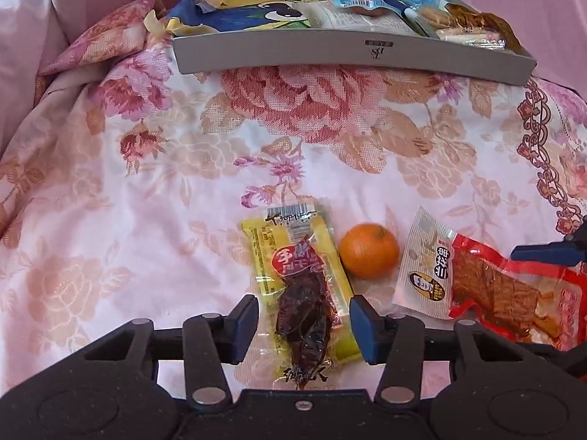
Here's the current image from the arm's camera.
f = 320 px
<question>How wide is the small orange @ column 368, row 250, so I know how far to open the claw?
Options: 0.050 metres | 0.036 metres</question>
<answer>0.036 metres</answer>
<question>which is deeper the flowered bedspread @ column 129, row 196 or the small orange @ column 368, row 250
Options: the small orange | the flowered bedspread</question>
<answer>the flowered bedspread</answer>
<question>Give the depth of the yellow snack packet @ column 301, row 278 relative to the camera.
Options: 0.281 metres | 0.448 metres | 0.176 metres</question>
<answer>0.176 metres</answer>
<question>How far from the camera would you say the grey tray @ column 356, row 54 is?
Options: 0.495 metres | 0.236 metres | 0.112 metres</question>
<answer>0.236 metres</answer>
